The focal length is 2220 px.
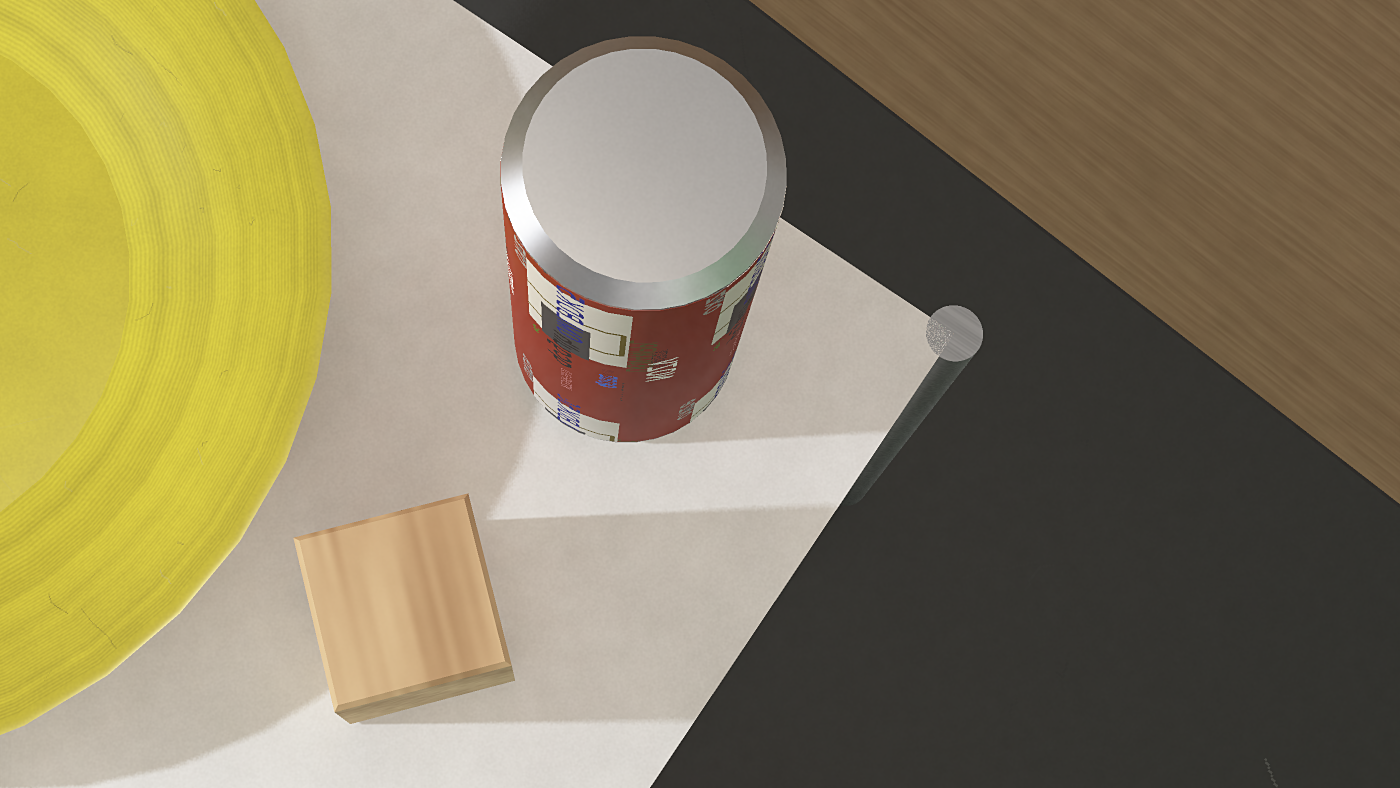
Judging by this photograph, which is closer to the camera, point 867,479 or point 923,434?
point 867,479

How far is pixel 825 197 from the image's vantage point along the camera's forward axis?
0.77 m

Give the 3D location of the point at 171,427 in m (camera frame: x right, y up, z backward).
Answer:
(-0.122, -0.008, -0.515)

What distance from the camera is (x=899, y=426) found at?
620 mm

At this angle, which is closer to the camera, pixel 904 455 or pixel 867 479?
pixel 867 479

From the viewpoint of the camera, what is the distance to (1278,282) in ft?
5.56

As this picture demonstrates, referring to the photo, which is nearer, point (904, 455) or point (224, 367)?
point (224, 367)

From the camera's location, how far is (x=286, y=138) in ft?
1.71

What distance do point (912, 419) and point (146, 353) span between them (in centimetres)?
20.8

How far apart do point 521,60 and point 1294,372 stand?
1.23m

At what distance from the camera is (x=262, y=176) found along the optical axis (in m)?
0.52

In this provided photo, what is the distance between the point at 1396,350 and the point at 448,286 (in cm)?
129.4

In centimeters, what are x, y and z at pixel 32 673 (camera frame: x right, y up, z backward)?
(-14.8, -6.2, -49.2)

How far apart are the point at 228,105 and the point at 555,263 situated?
155 millimetres

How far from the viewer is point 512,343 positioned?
53.6 centimetres

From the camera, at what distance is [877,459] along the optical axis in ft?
2.19

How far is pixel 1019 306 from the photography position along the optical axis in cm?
76.8
